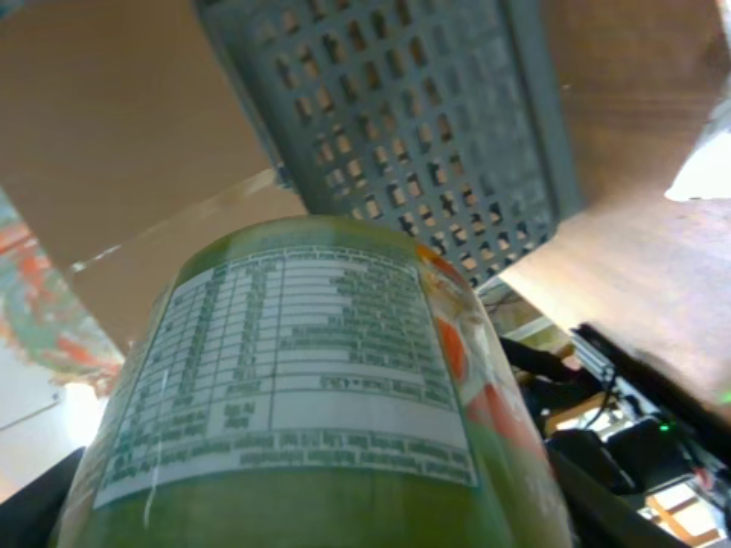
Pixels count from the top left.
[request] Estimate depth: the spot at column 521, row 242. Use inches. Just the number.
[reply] 22.1
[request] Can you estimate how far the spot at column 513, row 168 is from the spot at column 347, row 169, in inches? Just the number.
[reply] 7.0
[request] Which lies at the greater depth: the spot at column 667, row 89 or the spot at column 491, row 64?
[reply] spot at column 491, row 64
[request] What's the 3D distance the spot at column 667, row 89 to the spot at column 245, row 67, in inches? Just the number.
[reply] 12.2
